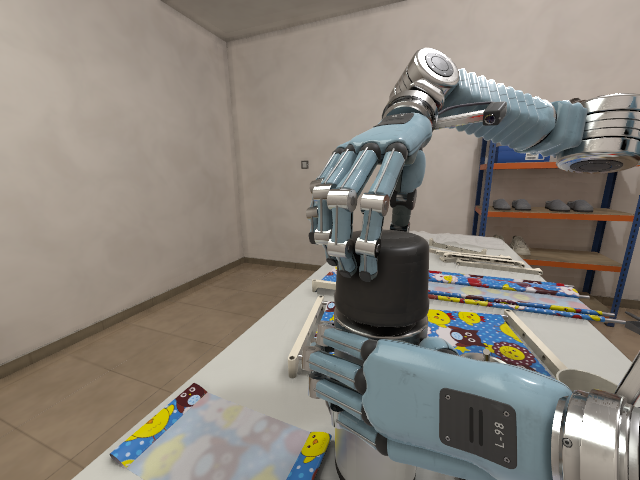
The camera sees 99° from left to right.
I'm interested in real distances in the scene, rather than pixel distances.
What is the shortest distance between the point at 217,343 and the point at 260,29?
292.6 cm

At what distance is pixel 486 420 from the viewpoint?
0.531 feet

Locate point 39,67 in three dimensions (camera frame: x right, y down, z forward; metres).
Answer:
(-1.637, -1.006, 1.608)

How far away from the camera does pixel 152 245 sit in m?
2.351

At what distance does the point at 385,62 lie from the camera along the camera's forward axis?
2.474 metres

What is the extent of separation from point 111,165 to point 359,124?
209.4 cm

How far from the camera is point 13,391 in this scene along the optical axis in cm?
145.1

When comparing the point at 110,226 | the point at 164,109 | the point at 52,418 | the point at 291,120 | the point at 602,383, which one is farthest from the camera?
the point at 291,120

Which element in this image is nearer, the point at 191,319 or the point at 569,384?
the point at 569,384

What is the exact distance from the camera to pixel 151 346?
1.819 meters

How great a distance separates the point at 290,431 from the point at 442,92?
482mm

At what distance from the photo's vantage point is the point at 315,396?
24.4cm

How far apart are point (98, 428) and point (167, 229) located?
1.605 m

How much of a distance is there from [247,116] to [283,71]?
61.6 cm

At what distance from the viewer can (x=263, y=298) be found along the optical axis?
2.504 m

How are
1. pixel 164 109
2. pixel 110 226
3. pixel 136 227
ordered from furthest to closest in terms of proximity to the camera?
pixel 164 109, pixel 136 227, pixel 110 226

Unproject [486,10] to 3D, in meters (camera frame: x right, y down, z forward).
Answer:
(1.294, -1.783, 2.142)

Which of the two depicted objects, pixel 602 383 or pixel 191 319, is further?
pixel 191 319

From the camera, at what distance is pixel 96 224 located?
1.942 metres

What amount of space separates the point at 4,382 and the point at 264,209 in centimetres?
236.0

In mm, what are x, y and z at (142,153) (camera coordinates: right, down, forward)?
(-1426, -695, 2215)

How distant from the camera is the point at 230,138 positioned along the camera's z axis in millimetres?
3160
